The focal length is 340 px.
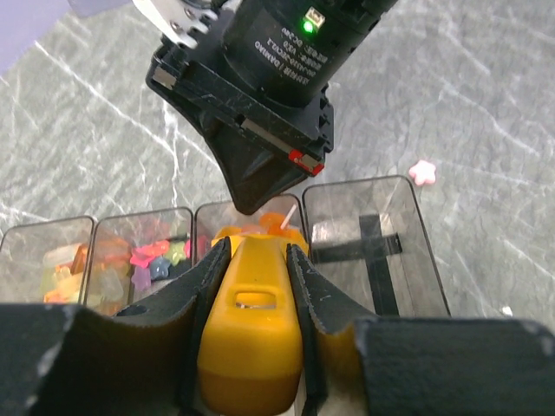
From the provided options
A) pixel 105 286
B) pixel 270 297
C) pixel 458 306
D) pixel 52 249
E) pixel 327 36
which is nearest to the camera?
pixel 270 297

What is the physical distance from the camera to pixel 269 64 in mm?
152

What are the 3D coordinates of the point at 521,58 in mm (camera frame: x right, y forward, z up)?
(255, 349, 158)

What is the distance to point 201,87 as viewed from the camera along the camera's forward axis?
0.15m

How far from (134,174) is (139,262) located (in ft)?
0.32

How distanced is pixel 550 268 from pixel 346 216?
160mm

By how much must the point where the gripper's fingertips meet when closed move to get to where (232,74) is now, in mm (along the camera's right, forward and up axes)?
(-14, 7, 80)

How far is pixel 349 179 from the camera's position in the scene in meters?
0.31

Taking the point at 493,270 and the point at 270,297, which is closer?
the point at 270,297

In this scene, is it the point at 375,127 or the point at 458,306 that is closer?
the point at 458,306

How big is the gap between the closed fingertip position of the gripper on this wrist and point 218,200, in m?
0.18

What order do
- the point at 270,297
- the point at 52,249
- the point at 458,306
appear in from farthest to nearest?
the point at 52,249 > the point at 458,306 > the point at 270,297

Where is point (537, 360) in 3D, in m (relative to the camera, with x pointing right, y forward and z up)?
(0.025, 0.032, -0.014)

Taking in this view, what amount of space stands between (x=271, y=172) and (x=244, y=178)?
19mm

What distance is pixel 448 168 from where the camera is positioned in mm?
306

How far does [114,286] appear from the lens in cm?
29.1

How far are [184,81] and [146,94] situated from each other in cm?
28.0

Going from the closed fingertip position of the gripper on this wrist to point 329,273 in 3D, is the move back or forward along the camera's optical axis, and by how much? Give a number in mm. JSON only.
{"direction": "forward", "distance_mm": 130}

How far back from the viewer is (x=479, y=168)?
302 millimetres

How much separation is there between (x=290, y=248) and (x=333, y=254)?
0.15 meters

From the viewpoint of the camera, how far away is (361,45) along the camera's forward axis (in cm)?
38.5

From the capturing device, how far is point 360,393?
0.04 m

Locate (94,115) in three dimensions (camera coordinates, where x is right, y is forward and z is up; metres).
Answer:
(-0.211, 0.392, 0.110)

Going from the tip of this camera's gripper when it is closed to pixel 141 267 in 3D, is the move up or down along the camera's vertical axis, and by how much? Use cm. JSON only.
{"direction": "down", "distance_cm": 3.3}

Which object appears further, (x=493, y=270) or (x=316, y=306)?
(x=493, y=270)

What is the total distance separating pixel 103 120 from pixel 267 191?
26.4 cm

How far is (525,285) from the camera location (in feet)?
0.84
